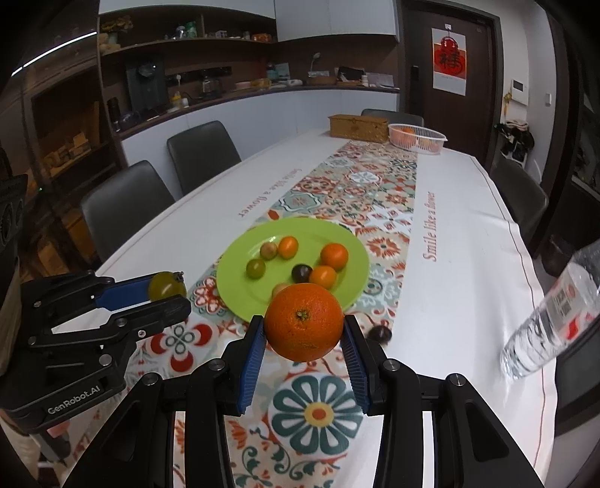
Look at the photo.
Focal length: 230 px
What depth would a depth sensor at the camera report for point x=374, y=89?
Around 140.0 centimetres
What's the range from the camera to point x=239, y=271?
Around 32.8 centimetres
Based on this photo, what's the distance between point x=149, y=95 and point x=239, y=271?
Around 141.7 centimetres
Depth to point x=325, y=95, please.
Around 157.0 centimetres
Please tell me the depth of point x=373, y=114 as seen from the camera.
Around 103.1 centimetres
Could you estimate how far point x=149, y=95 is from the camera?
Around 89.0 centimetres
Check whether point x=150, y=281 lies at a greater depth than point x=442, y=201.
No
